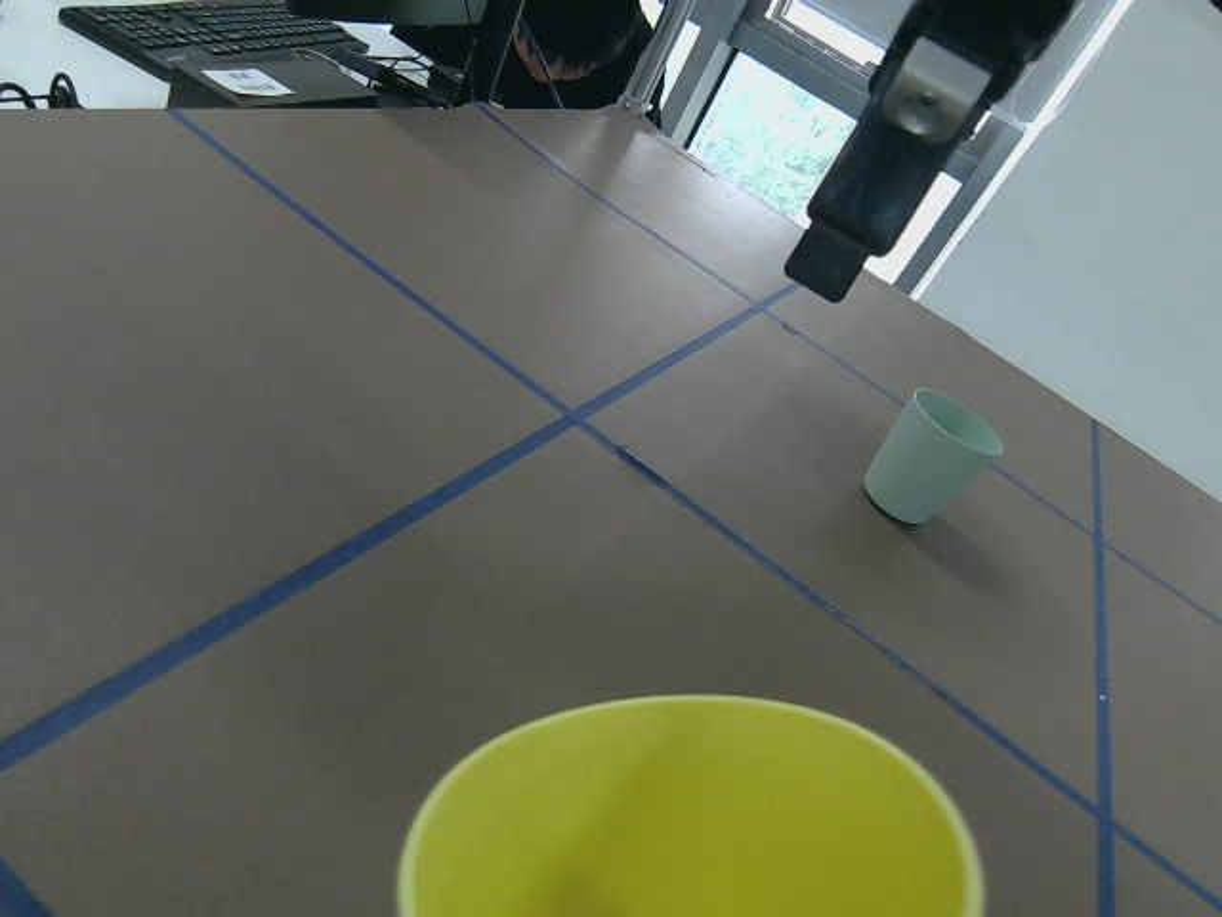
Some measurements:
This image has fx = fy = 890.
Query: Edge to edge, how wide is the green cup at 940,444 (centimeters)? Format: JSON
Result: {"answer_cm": 6.7}
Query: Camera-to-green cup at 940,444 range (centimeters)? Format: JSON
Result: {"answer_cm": 63.5}
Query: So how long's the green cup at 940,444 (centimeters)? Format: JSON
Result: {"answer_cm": 10.5}
